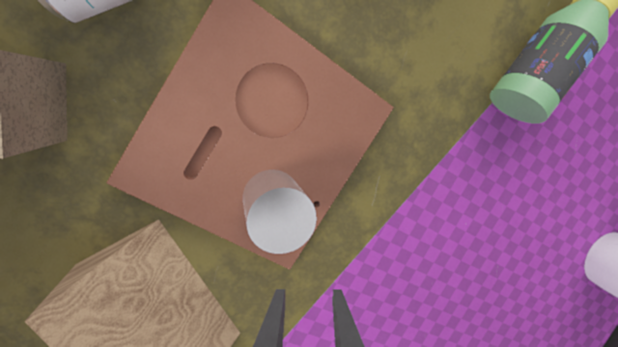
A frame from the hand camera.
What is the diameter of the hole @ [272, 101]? 53 mm
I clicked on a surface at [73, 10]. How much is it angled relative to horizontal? 71°
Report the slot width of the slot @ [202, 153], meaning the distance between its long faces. 10 mm
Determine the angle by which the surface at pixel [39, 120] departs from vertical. 0°
